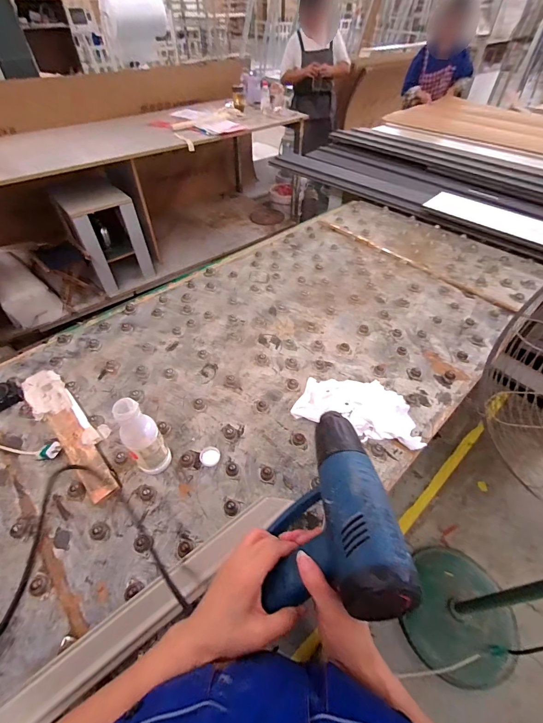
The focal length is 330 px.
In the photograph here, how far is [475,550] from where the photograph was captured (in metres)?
1.070

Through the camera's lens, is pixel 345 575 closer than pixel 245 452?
Yes

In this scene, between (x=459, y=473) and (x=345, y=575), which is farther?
(x=459, y=473)

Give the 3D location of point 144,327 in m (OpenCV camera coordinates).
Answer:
(-0.338, -0.092, 0.879)

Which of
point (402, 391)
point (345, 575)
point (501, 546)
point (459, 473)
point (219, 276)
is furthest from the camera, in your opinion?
point (459, 473)

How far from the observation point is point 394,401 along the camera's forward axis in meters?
0.719

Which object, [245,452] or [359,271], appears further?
[359,271]

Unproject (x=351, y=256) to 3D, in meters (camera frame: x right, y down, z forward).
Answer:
(0.264, -0.345, 1.082)

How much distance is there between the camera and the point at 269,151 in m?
2.505

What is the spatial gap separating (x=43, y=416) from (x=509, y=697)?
1.391m

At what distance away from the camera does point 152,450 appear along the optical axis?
1.884 feet

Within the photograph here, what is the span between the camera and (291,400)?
2.433 ft

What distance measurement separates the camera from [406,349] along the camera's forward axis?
0.822m

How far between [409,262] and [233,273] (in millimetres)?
564

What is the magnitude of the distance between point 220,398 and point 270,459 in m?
0.183

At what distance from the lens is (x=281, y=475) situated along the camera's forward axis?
633 mm

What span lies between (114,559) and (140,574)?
53 millimetres

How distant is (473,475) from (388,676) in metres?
1.164

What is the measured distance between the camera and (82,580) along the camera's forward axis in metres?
0.522

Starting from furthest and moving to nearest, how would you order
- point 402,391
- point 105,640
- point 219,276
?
1. point 219,276
2. point 402,391
3. point 105,640

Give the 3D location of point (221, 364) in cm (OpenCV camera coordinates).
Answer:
(-12.2, 0.7, 80.1)

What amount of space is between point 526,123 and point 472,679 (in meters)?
2.327

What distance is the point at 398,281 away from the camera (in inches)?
39.17
